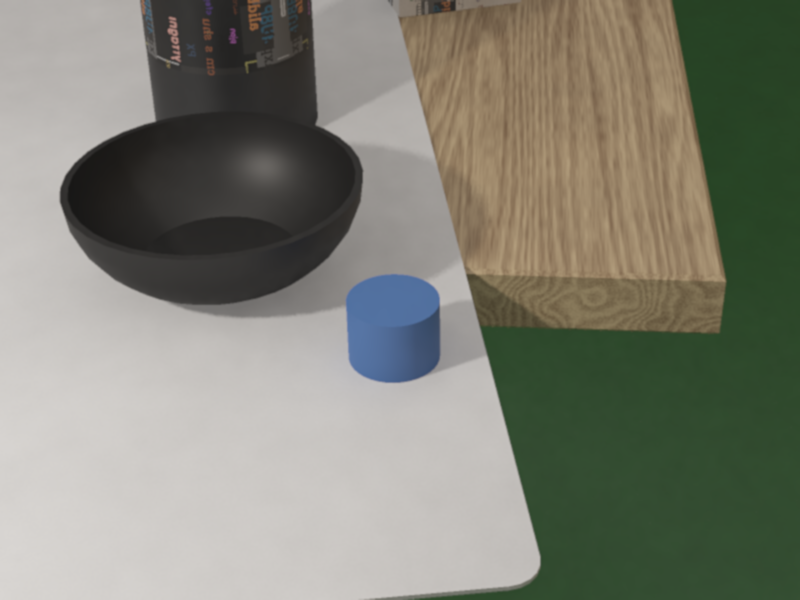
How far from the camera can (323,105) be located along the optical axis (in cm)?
67.9

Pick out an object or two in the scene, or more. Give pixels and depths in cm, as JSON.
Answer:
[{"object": "bowl", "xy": [213, 204], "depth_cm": 58.8}]

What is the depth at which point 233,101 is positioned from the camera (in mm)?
623

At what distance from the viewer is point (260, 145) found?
1.933 feet

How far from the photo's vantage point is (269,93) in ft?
2.06

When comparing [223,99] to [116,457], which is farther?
[223,99]

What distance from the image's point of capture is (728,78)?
2597 millimetres

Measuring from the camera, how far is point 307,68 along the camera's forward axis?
640mm

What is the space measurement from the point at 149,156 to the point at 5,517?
0.19m

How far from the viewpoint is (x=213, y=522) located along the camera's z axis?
440 mm

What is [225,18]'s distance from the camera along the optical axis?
1.973 ft

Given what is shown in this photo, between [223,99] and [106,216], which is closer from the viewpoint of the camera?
[106,216]

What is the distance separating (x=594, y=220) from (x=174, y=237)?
17.2 centimetres

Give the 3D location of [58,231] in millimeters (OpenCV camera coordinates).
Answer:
(-141, -28, 587)

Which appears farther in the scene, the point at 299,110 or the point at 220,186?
the point at 299,110

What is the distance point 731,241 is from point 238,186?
1641 millimetres

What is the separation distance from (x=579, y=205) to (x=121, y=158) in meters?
0.19

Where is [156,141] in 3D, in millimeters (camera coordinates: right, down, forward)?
(-100, -65, 583)
